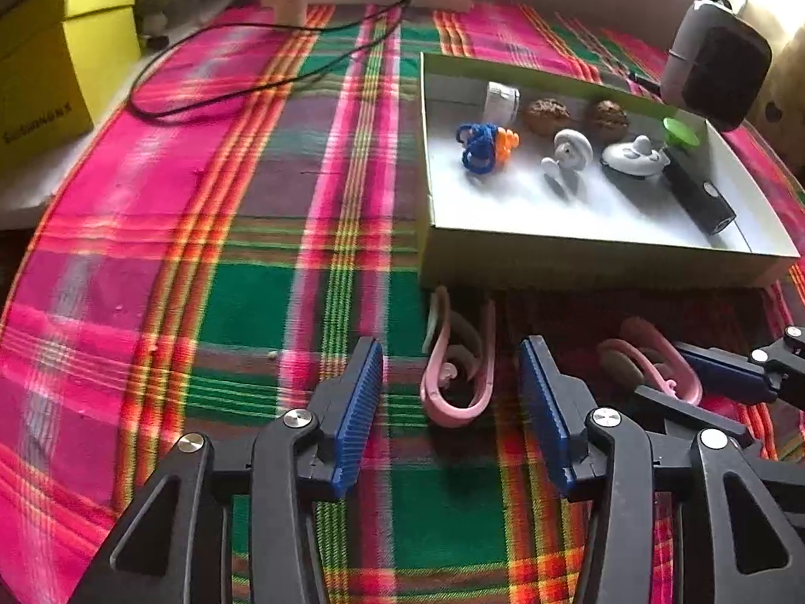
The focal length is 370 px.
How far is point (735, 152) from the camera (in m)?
0.312
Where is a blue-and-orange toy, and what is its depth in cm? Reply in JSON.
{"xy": [488, 144], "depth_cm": 18.3}
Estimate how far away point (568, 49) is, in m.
0.363
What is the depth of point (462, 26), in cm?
33.7
